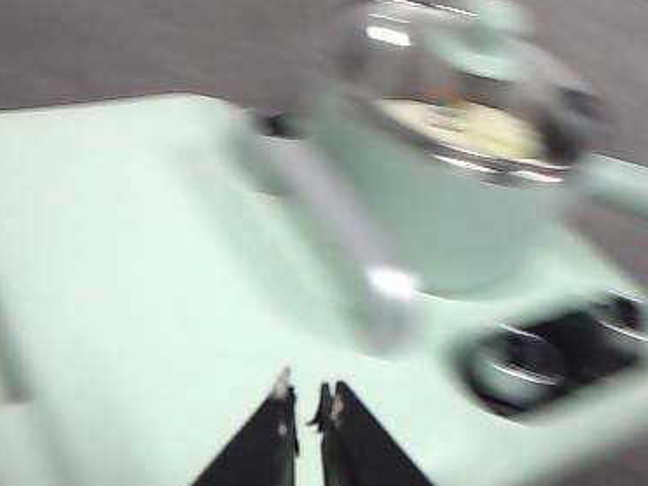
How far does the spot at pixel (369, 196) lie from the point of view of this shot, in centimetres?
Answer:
Estimated at 40.0 centimetres.
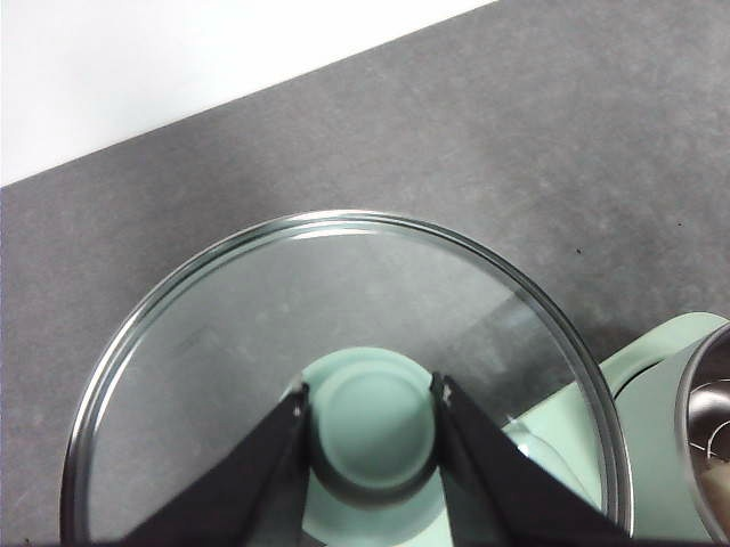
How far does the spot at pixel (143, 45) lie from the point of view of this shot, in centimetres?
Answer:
Estimated at 39.2 centimetres.
